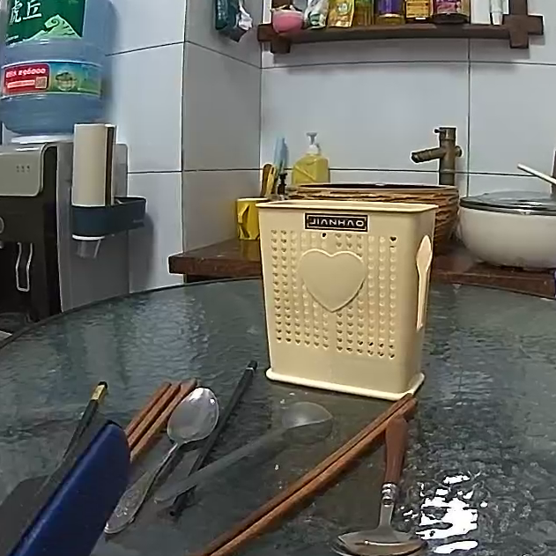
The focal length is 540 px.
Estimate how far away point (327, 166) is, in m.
1.47
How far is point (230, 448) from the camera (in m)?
0.35
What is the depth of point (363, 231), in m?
0.42
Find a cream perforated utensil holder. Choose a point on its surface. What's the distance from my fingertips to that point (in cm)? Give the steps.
Where the fingertips would meet: at (349, 411), depth ≈ 12.9 cm
Cream perforated utensil holder: at (346, 271), depth ≈ 42.7 cm
Ahead = object depth - fingertip depth = 42.7 - 12.9 = 29.8 cm
Right of the fingertips ≈ 0.0 cm
Down from the fingertips ≈ -2.9 cm
Distance = sqrt(ahead^2 + right^2 + down^2) = sqrt(29.8^2 + 0.0^2 + (-2.9)^2) = 29.9 cm
